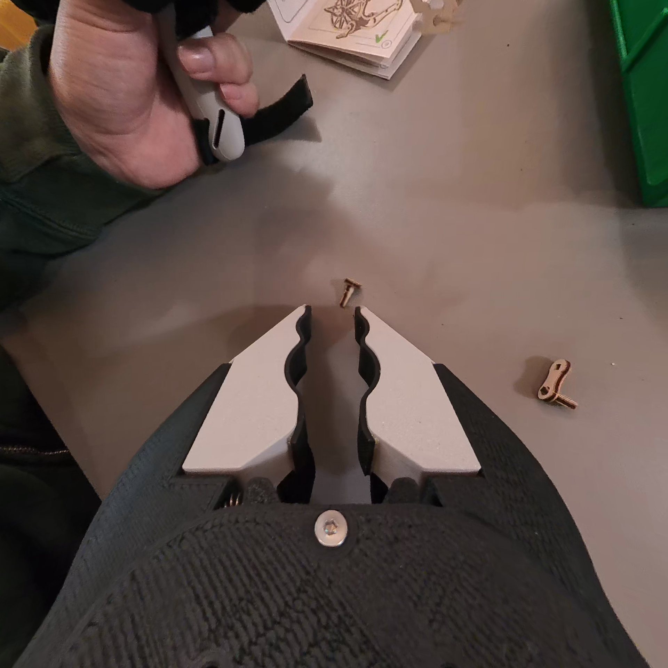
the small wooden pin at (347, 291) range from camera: 15.7 cm
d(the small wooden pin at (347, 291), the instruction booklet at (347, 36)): 17.7 cm
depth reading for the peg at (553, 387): 12.7 cm
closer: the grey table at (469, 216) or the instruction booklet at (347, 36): The grey table
